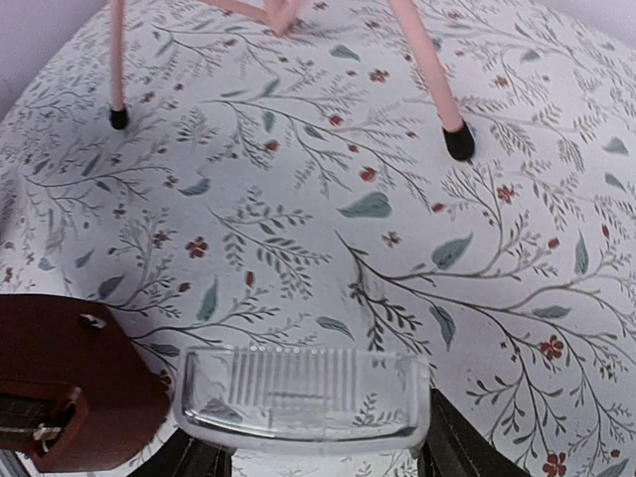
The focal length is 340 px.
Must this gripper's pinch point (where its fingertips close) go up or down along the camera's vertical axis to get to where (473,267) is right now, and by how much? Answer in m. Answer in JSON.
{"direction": "up", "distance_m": 0.033}

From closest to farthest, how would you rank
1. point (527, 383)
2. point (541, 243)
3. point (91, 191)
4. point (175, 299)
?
point (527, 383) → point (541, 243) → point (175, 299) → point (91, 191)

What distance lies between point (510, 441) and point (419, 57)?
229mm

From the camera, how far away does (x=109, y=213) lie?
257mm

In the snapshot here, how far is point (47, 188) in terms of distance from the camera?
0.29 metres

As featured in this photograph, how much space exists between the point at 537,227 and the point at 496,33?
0.700 feet

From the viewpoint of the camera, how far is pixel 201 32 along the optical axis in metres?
0.34

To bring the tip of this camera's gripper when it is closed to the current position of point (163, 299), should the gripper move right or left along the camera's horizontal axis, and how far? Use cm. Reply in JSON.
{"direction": "left", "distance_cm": 11.0}

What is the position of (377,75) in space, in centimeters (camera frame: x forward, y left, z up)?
(26.2, -4.9, 13.7)

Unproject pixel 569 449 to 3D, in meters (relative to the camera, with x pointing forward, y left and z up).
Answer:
(0.138, -0.152, -0.129)

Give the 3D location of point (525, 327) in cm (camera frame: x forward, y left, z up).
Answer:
(17.3, -12.4, -5.5)

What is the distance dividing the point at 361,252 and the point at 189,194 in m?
0.14

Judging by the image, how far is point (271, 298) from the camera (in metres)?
0.21

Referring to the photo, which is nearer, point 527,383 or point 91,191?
point 527,383

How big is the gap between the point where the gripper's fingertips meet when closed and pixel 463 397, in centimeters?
11.5

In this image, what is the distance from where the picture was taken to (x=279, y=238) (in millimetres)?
220

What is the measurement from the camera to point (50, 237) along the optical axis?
0.26 m

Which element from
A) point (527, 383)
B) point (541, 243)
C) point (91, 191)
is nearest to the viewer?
point (527, 383)

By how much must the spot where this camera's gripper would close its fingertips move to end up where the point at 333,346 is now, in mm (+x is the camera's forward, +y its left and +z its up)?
(96, -7, -11)

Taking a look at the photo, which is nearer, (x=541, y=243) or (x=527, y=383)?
(x=527, y=383)

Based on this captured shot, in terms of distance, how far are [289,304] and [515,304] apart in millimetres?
139

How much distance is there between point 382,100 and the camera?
0.821 ft

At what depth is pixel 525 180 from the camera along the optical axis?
20.6 centimetres

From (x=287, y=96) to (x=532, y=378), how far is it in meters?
0.27

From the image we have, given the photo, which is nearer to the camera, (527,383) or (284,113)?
(527,383)

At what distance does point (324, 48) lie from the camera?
0.938 feet

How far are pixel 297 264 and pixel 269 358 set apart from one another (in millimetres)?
148
